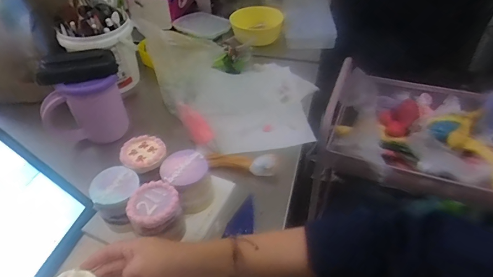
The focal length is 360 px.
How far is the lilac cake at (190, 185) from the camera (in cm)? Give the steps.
Edges: (173, 153), (208, 206)
Physical span ≈ 8.3 cm
Span in the image = √((208 − 173)² + (206 − 153)²) = 64 px
Distance from the camera = focal length × physical span ÷ span in the image = 360 × 8.3 ÷ 64 = 46.7 cm
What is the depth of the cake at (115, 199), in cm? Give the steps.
Edges: (116, 165), (116, 232)
Physical span ≈ 8.3 cm
Span in the image = 232 − 165 = 67 px
Distance from the camera = focal length × physical span ÷ span in the image = 360 × 8.3 ÷ 67 = 44.6 cm
